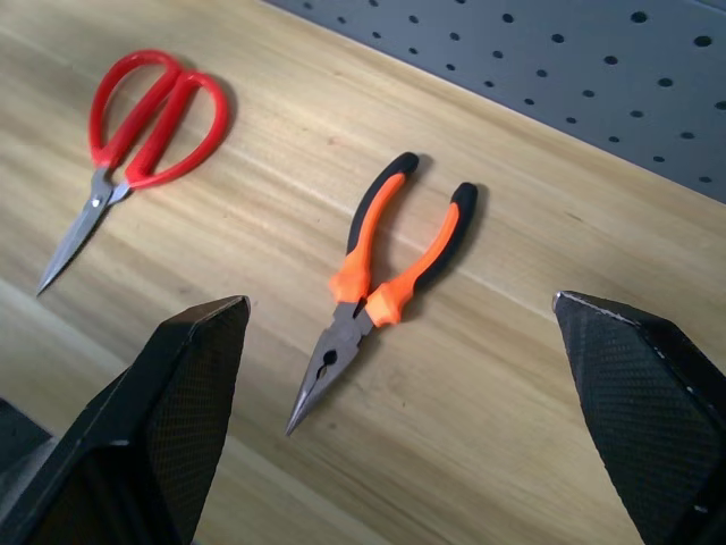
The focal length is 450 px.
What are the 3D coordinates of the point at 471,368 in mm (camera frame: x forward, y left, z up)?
(233, -61, -50)

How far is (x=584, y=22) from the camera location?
19.2cm

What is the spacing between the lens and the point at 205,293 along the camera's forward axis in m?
0.26

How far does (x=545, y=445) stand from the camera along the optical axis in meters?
0.22

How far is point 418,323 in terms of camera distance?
240mm

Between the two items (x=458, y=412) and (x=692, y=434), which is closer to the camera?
(x=692, y=434)

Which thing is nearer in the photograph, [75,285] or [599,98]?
[599,98]

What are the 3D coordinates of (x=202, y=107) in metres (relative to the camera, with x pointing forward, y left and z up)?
(0.283, 0.096, 0.105)

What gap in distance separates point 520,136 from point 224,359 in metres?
0.23

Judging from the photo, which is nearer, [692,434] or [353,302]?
[692,434]

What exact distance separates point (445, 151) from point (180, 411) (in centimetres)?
22.9

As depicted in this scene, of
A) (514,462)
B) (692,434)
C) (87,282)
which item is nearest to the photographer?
(692,434)

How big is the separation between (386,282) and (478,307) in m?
0.05

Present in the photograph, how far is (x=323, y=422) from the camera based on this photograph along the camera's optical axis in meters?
0.23

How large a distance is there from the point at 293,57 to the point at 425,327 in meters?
0.19

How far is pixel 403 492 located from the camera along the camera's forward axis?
22.2cm

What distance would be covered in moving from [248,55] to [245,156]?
0.07 metres

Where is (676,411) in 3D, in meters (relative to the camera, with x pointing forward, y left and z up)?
(0.064, -0.047, -0.020)

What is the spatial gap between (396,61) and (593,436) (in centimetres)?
25.2

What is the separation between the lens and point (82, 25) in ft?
1.00

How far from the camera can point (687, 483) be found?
0.205ft

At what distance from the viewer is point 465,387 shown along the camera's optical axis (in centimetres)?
23.1

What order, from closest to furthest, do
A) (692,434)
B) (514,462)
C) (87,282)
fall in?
1. (692,434)
2. (514,462)
3. (87,282)
